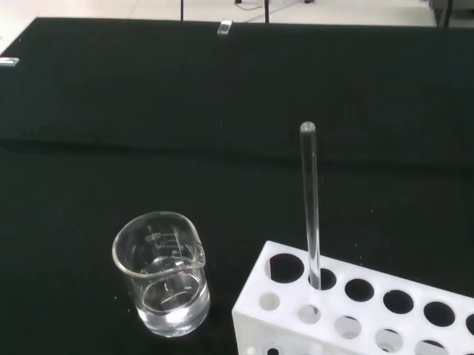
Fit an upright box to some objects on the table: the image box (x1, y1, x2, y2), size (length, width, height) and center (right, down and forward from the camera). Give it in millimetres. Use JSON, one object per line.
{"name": "glass beaker", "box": [112, 212, 210, 337], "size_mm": [66, 65, 100], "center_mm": [-60, 87, 433]}

